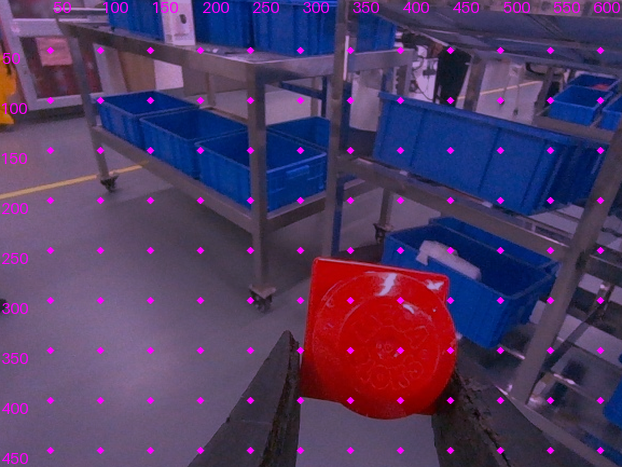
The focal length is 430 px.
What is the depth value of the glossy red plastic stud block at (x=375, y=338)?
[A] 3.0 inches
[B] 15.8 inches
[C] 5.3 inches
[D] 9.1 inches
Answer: A
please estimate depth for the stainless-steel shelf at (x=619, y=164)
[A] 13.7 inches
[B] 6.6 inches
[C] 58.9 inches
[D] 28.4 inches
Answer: D
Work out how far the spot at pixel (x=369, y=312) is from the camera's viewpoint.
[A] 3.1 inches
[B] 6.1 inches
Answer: A
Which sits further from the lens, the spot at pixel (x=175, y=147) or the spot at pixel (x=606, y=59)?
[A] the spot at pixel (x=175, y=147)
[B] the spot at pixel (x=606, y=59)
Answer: A
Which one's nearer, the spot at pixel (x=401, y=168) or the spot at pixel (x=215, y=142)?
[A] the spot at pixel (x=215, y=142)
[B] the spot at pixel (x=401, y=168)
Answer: B
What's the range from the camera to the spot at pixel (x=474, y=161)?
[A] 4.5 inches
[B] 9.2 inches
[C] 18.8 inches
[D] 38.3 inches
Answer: D
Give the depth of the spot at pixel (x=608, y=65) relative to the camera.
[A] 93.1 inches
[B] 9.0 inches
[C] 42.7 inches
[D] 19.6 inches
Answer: C
